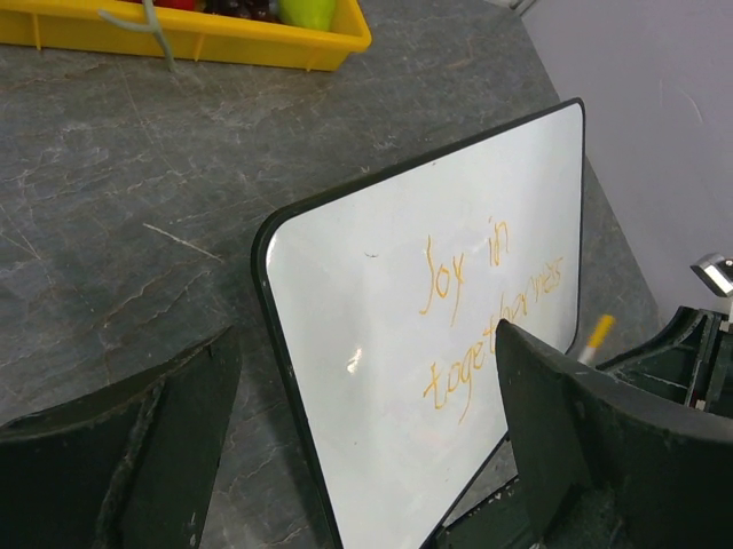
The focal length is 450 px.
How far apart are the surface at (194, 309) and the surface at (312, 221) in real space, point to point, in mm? 191 mm
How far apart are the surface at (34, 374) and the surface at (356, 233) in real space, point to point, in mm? 236 mm
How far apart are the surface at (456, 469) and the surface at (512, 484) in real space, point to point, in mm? 134 mm
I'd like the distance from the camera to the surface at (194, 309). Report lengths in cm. 35.9 cm
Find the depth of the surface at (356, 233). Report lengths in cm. 24.1 cm
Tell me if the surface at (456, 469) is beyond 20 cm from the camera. yep
